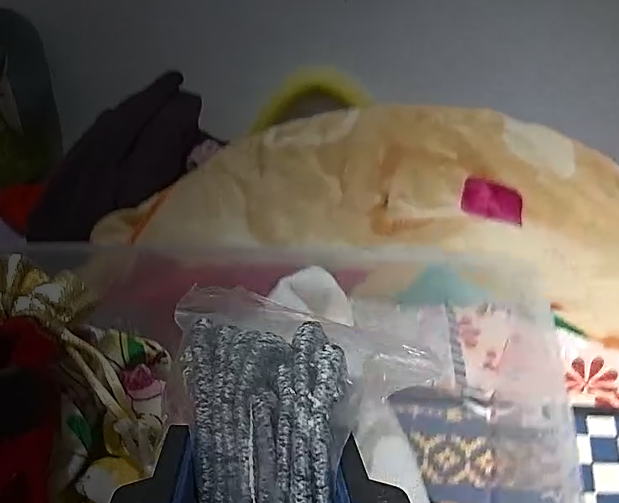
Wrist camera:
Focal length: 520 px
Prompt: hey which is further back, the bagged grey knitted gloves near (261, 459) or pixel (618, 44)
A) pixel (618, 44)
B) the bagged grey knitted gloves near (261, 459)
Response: A

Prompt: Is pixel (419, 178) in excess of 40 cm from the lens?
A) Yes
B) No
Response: A

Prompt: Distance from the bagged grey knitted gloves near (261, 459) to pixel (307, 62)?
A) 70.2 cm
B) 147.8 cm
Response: B

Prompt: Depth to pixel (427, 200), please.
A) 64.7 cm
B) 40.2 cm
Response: A

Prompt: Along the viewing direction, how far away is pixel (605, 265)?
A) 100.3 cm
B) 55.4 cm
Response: B

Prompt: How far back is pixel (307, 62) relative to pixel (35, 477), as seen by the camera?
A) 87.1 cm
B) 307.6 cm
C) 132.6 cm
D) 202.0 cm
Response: C

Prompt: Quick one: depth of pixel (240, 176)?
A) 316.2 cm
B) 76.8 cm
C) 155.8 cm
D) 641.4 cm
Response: B

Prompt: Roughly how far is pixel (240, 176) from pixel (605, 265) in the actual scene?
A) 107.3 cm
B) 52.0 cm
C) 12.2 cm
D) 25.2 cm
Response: B

